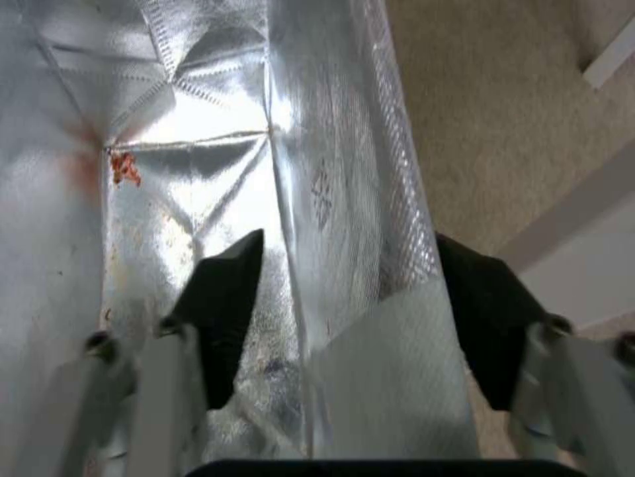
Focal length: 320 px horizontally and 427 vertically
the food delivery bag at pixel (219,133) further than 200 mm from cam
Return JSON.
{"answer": true}
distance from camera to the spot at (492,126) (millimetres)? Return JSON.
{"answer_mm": 454}
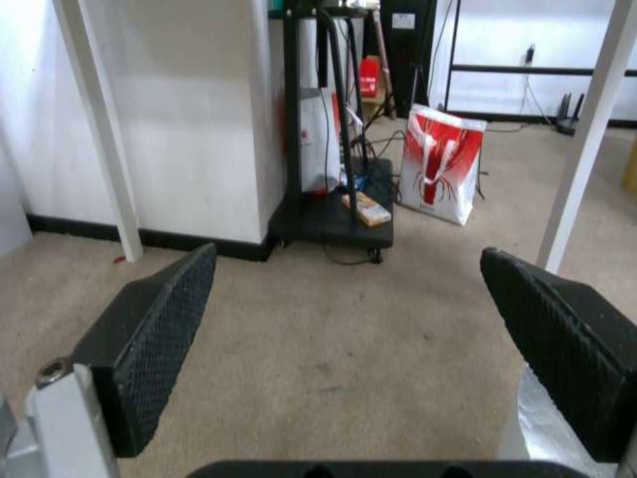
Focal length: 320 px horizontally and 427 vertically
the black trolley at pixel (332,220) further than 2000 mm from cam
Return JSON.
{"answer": false}
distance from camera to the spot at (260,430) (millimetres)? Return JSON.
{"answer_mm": 630}
